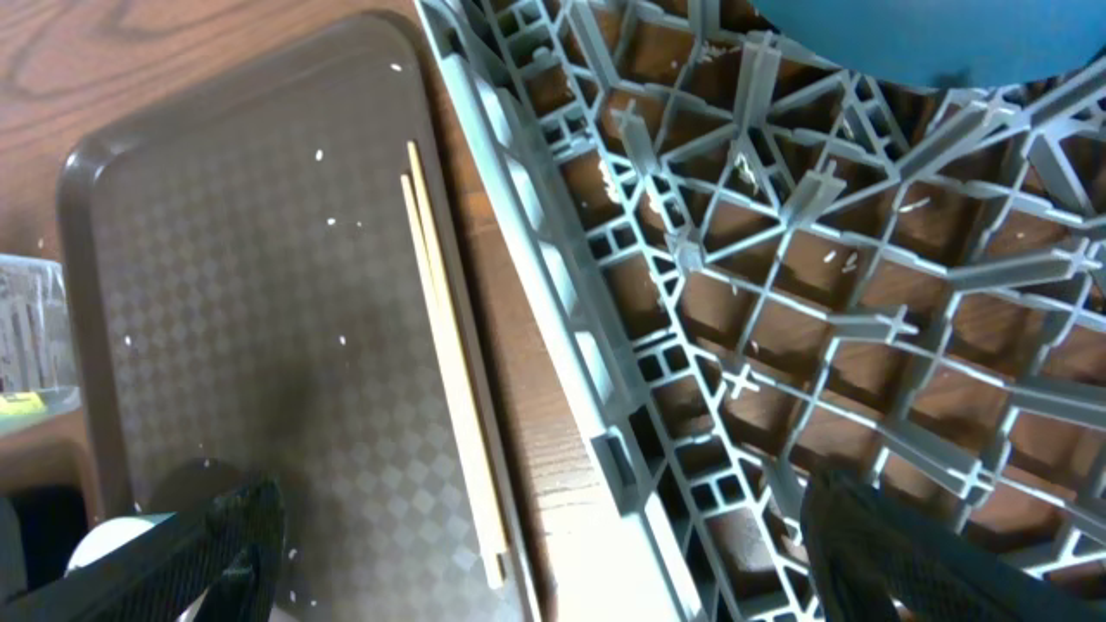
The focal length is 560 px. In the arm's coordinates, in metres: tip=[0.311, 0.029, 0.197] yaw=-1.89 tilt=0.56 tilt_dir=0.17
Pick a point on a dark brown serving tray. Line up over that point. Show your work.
Dark brown serving tray: pixel (260, 363)
Going straight down, the gripper lands at: (659, 399)
Offset right in the image: about -0.254 m
Offset up in the image: about 0.013 m
Image right, in the arm's axes = (cos(yaw), sin(yaw)) = (cos(-1.89), sin(-1.89)) = (-0.314, -0.949)
Image up, in the arm's axes = (-sin(yaw), cos(yaw)) = (0.949, -0.314)
Move = offset right * image right + offset up * image up = -0.254 * (-0.314, -0.949) + 0.013 * (0.949, -0.314) = (0.092, 0.237) m
Target = tip + move = (0.311, 0.029) + (0.092, 0.237) = (0.403, 0.266) m
Length of the move = sqrt(0.092^2 + 0.237^2) = 0.254 m
Lined up before moving (within 0.02 m)? 0.254 >= 0.02, so no
